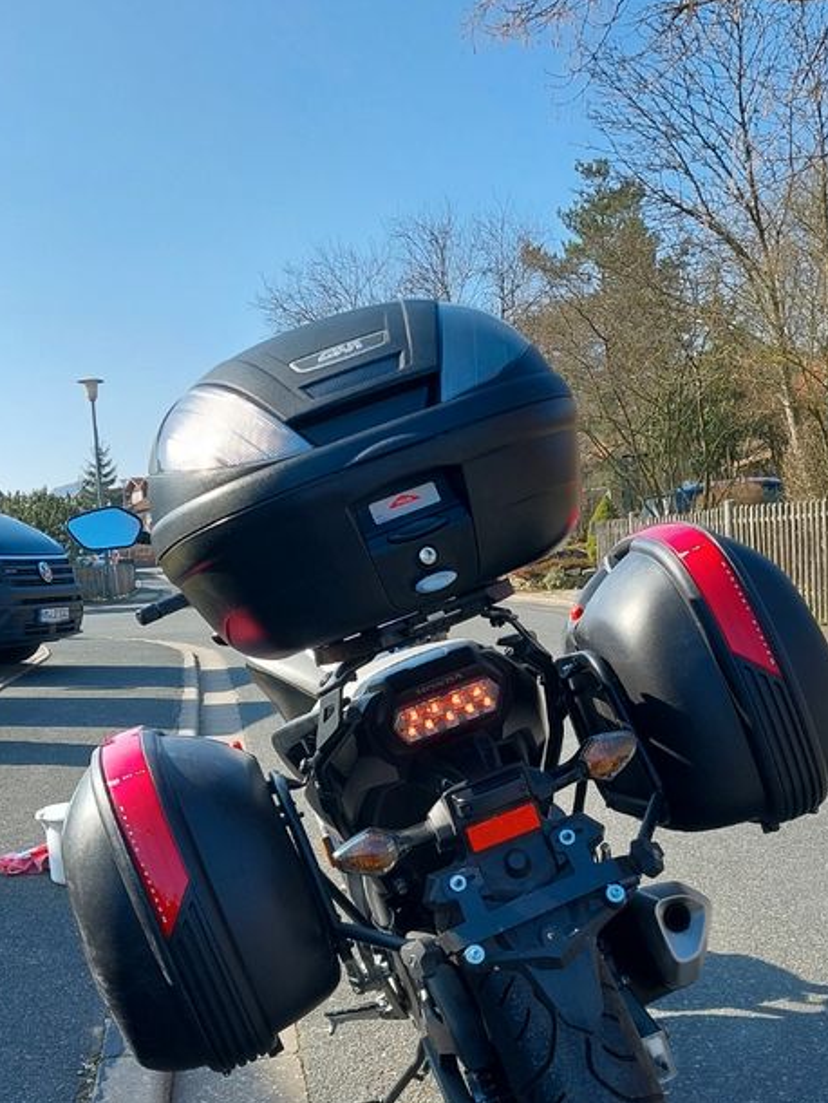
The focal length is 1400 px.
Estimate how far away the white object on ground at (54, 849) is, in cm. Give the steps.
Edge pixels: (60, 803), (56, 885)
True size ≈ 17.7 cm
Size in pixels = √((60 − 56)² + (885 − 803)²) = 82 px
Depth = focal length × true size ÷ size in pixels = 1400 × 17.7 ÷ 82 = 302.2 cm
